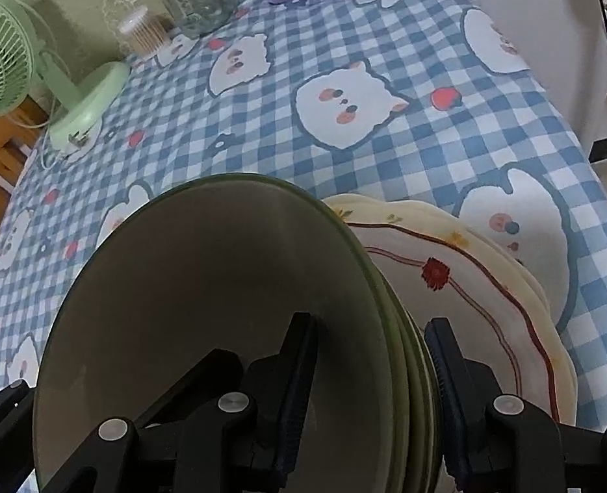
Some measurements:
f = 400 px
From where this photo was taken, how far away is the spot at (x=464, y=86), in centimetres?
Answer: About 26.1 centimeters from the camera.
How much distance separates the camera from the spot at (x=94, y=307), in centimetres?
Answer: 13.1 centimeters, roughly.
Compute the depth of the spot at (x=470, y=377) in camera coordinates. In centimetres, please.
Answer: Close to 8.3 centimeters.
Work out how far the spot at (x=503, y=395) is from the camera's viewpoint. In centimetres, please.
Answer: Depth: 7.3 centimeters.
